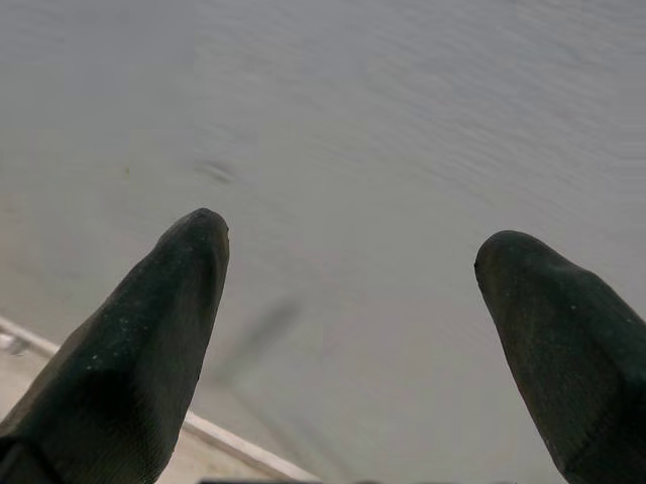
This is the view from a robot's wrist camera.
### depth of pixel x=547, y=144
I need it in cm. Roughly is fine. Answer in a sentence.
That's 14 cm.

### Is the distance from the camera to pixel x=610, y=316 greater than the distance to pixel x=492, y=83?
nope

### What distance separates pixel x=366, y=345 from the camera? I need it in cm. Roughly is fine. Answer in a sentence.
It's roughly 25 cm from the lens.

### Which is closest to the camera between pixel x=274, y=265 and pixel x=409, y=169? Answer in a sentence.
Pixel x=409, y=169 is the nearer one.

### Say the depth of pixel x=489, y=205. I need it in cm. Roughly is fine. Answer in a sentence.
I'd say 15 cm.

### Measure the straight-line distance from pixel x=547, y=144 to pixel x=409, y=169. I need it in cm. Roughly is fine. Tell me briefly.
5 cm or so.

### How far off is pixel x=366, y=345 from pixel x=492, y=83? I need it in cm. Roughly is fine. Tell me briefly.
About 17 cm.

